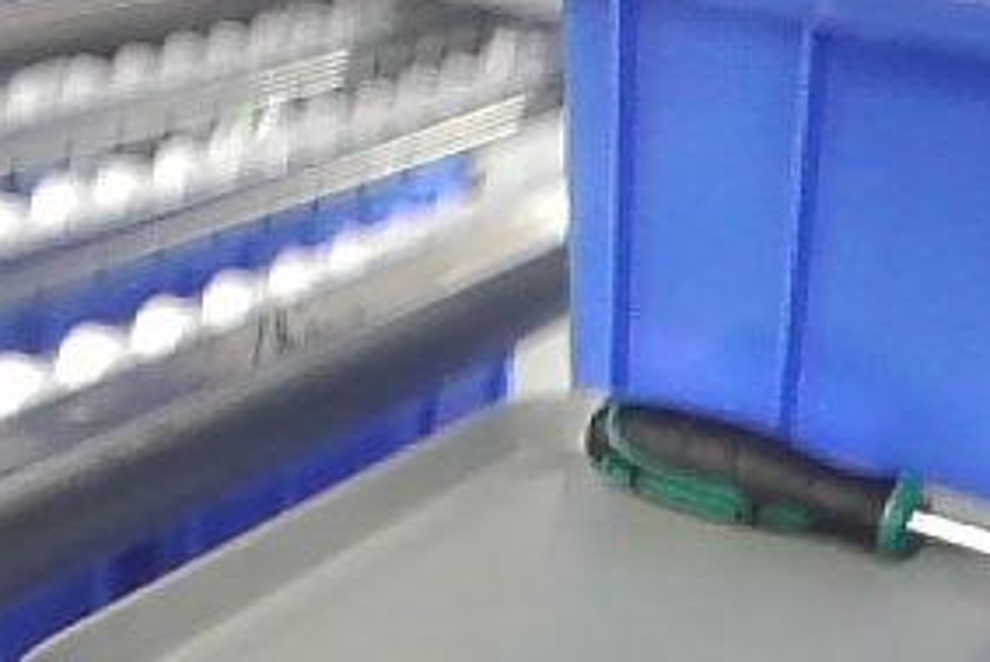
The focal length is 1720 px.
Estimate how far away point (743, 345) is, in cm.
56.1
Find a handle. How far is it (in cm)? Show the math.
Position in the image: (704, 464)
Opposite edges: (585, 437), (908, 518)
Apparent size = √((908 − 585)² + (518 − 437)²) = 333 px
True size ≈ 10.8 cm
Distance from the camera = focal length × true size ÷ apparent size = 1720 × 10.8 ÷ 333 = 55.8 cm
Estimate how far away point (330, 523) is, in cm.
51.6
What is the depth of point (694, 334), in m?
0.570
